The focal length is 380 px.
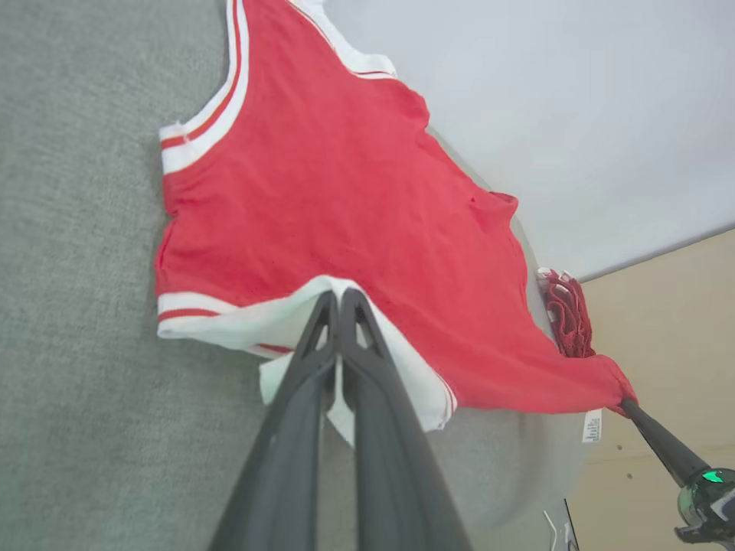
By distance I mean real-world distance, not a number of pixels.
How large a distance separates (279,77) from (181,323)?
0.197m

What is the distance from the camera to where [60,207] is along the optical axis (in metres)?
0.138

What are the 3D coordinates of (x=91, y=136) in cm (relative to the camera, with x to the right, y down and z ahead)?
(-12.5, -6.4, 15.8)

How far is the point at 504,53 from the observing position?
64.4 centimetres

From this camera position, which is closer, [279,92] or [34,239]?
[34,239]

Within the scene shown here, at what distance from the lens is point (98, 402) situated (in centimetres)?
12.7

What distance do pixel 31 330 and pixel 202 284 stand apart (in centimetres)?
6.5

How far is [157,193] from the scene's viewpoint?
173 millimetres

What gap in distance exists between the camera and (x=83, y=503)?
0.113m

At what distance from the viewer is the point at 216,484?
0.493 ft

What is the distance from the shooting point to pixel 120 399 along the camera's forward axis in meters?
0.133

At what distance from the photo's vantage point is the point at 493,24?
23.66 inches

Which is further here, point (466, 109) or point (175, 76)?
point (466, 109)

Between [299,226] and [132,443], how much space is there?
0.141m

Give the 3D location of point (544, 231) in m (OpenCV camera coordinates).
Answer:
(0.506, -0.126, 1.116)

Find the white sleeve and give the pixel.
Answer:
[242,321]

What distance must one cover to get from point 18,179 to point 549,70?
785mm

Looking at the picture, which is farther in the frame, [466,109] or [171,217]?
[466,109]
